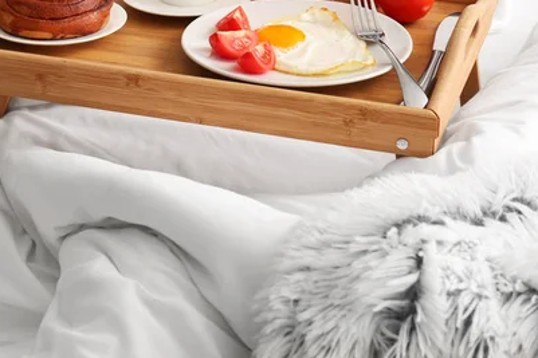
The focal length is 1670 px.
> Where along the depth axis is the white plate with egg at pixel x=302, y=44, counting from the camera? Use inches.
58.9 in.
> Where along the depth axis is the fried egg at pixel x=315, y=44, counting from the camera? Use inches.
59.1 in.
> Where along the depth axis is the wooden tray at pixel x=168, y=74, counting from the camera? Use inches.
56.6 in.
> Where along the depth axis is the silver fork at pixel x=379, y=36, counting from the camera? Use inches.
59.5 in.
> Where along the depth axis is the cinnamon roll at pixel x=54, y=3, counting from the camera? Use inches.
59.5 in.
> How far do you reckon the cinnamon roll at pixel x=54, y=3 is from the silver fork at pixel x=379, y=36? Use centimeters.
29.5 cm.
